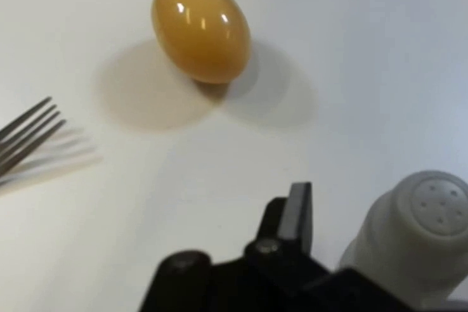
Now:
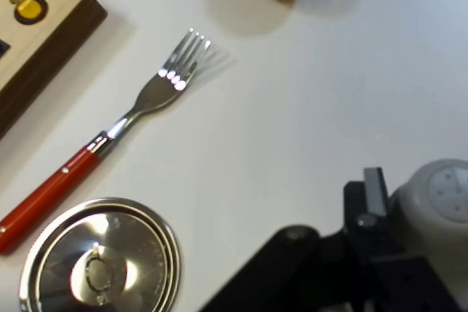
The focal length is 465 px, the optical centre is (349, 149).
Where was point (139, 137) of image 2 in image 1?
out of view
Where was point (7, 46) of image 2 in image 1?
out of view
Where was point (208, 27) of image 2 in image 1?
[88, 109]
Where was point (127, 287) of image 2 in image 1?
out of view
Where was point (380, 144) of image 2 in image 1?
out of view
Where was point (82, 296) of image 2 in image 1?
out of view
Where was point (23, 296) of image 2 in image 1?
out of view
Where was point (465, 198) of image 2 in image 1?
moved
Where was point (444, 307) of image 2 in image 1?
on the gripper
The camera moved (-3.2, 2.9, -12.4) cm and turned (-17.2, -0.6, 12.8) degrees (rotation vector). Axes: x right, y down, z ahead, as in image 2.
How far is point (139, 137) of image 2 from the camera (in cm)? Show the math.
In image 1: out of view, so can't triangulate
Depth by eye ≈ 31.6 cm
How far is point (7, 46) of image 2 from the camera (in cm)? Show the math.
In image 1: out of view, so can't triangulate
Depth by eye ≈ 30.1 cm
